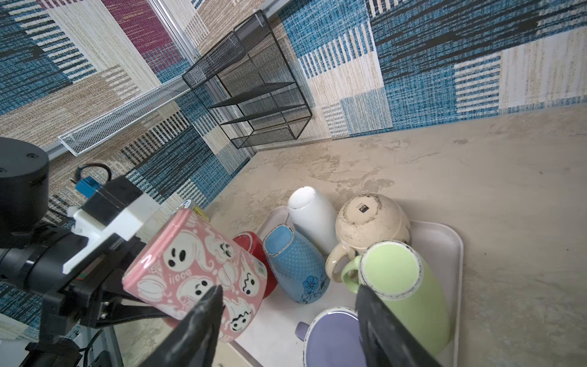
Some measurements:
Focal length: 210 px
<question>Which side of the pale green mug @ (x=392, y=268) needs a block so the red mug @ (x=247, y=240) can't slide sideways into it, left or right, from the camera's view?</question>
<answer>Left</answer>
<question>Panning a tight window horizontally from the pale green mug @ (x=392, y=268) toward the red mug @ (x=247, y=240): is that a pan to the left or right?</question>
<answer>Left</answer>
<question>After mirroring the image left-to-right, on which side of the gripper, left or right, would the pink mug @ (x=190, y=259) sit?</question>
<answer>Right</answer>
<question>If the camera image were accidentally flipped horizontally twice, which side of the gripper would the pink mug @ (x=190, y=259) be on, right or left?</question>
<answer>Left</answer>
